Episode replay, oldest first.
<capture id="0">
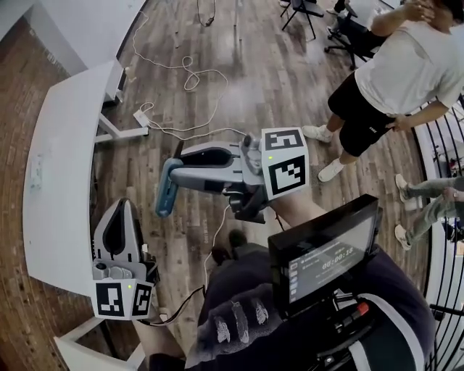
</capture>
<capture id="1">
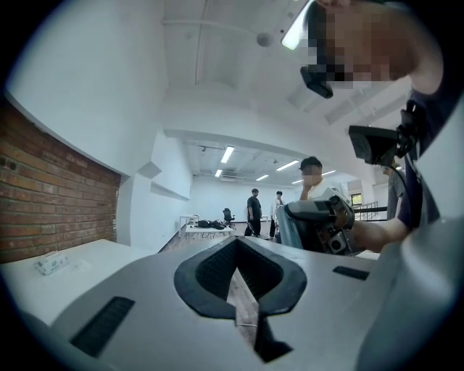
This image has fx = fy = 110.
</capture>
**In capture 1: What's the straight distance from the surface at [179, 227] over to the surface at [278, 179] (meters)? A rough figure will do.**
4.3 m.

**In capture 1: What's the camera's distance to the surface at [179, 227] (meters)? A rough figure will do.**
3.0 m.

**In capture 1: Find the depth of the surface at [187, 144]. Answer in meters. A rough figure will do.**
2.9 m.

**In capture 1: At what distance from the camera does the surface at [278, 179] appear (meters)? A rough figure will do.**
4.7 m.

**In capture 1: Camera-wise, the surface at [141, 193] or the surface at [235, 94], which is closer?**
The surface at [141, 193].

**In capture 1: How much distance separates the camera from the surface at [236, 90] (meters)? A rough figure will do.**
1.6 m.

